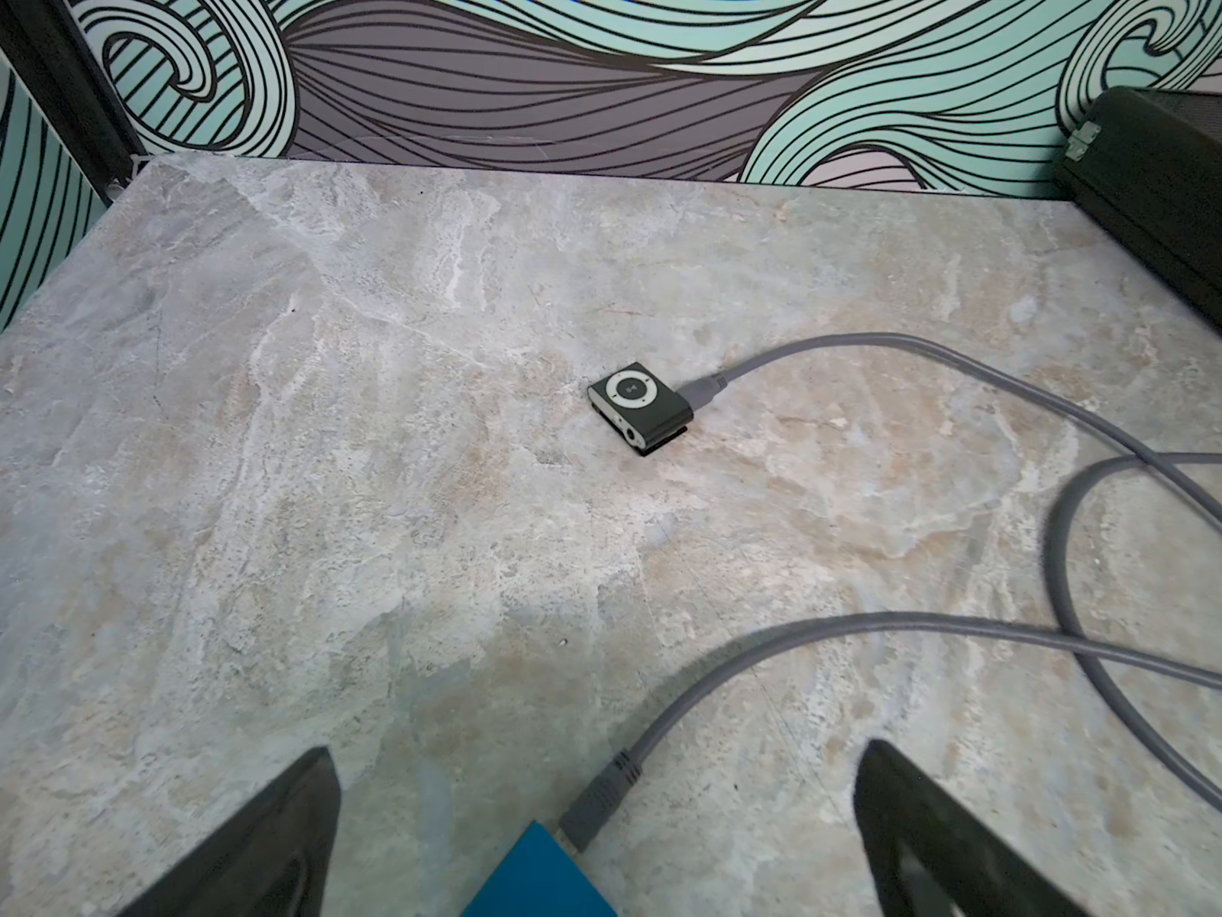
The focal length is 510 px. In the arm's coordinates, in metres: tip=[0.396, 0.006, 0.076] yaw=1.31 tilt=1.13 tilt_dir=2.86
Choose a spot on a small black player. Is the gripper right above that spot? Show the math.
Small black player: pixel (634, 399)
Where the gripper would land: (585, 807)
Error right in the image ≈ 0.019 m
Error up in the image ≈ 0.144 m
Image right, in the arm's axes = (cos(yaw), sin(yaw)) = (cos(1.31), sin(1.31)) = (0.258, 0.966)
Image up, in the arm's axes = (-sin(yaw), cos(yaw)) = (-0.966, 0.258)
Move = error right · image right + error up · image up = 0.019 · (0.258, 0.966) + 0.144 · (-0.966, 0.258) = (-0.134, 0.056) m
Target = tip + move = (0.396, 0.006) + (-0.134, 0.056) = (0.262, 0.062) m
Length of the move = √((-0.134)² + 0.056²) = 0.145 m
Lined up (within 0.02 m)? 0.145 ≥ 0.02, so no
